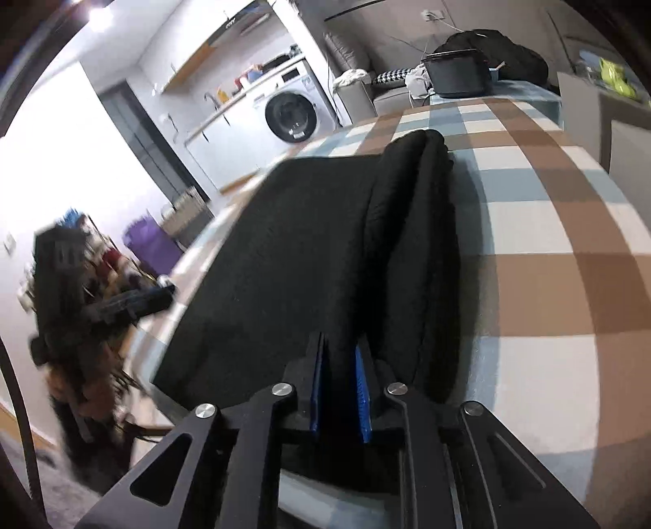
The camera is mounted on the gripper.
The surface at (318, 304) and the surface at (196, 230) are 1679 mm apart.
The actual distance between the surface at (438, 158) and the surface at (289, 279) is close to 171 mm.
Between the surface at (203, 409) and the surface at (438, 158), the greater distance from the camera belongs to the surface at (438, 158).
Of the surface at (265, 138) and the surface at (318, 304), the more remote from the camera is the surface at (265, 138).
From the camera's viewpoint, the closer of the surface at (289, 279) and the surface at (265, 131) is the surface at (289, 279).
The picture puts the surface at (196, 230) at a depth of 1514 mm.
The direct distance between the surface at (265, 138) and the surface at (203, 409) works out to 2716 mm.
